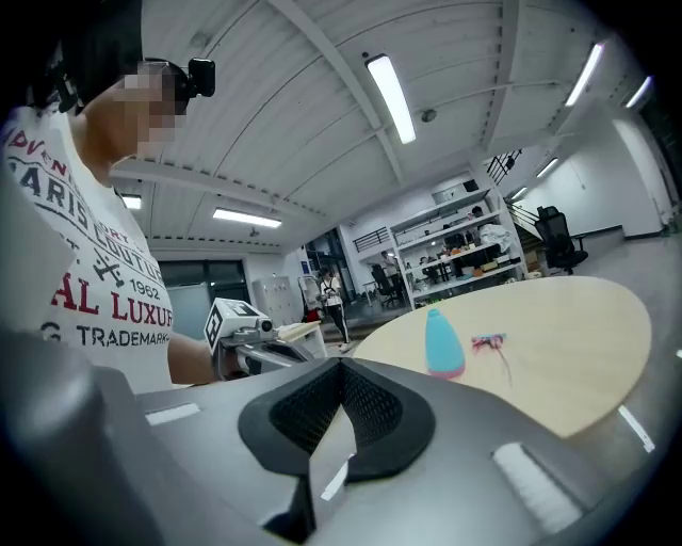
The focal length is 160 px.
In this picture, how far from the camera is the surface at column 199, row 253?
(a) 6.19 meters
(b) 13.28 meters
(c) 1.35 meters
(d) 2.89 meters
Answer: (d)
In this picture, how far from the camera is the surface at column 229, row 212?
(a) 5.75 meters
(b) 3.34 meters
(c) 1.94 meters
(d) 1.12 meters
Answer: (c)
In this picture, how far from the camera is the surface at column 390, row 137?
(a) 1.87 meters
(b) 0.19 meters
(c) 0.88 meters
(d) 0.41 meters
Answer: (a)
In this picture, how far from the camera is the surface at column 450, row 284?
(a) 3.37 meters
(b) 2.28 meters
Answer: (b)
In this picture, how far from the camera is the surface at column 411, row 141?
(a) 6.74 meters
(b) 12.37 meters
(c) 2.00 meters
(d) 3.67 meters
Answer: (c)
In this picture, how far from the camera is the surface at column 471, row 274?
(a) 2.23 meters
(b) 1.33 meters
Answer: (a)
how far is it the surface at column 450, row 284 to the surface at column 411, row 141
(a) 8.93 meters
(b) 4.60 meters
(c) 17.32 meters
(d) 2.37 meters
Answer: (d)
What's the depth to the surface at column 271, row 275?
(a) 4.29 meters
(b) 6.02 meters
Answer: (a)
